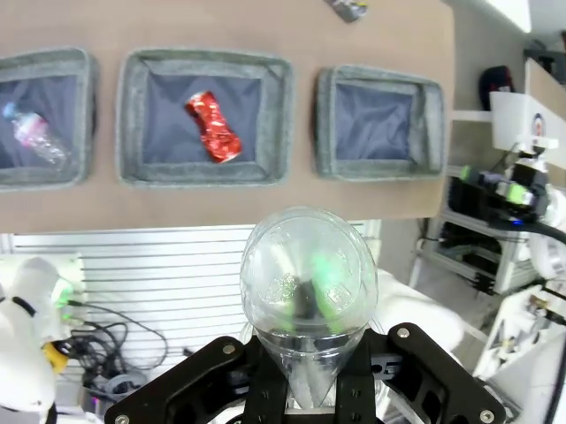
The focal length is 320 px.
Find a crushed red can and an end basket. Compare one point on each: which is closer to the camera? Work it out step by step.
Crushed red can: at (213, 128), depth ≈ 51.3 cm
End basket: at (44, 176), depth ≈ 45.6 cm
Comparison: 45.6 < 51.3
Answer: end basket
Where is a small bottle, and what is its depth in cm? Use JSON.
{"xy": [34, 138], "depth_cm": 39.9}
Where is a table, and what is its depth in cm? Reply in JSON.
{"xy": [176, 22], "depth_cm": 47.7}
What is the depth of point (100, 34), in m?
0.43
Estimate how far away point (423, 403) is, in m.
0.09
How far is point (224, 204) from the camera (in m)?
0.60
